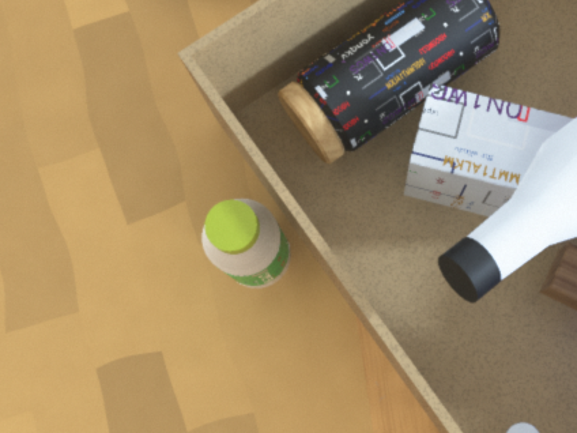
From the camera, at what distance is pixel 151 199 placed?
578mm

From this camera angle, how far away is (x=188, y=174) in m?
0.579

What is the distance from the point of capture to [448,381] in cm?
52.5

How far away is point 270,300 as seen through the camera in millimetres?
554

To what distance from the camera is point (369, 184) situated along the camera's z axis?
1.832ft

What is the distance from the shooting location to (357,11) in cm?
55.1
